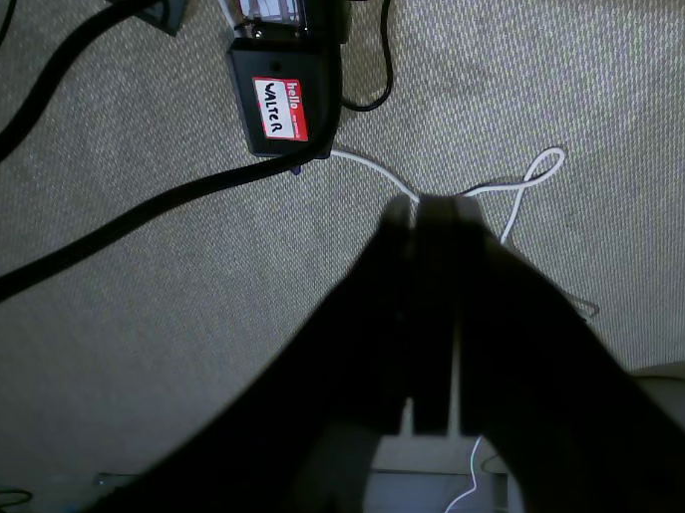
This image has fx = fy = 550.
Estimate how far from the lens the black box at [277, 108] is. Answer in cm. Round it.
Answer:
~69 cm
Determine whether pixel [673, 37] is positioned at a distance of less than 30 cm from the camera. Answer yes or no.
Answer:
No
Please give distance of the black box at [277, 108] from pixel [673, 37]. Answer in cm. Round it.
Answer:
~51 cm
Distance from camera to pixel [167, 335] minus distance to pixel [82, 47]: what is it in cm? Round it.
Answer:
~40 cm
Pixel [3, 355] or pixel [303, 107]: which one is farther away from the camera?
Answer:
Pixel [3, 355]
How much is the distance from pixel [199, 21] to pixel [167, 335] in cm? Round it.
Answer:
~66 cm
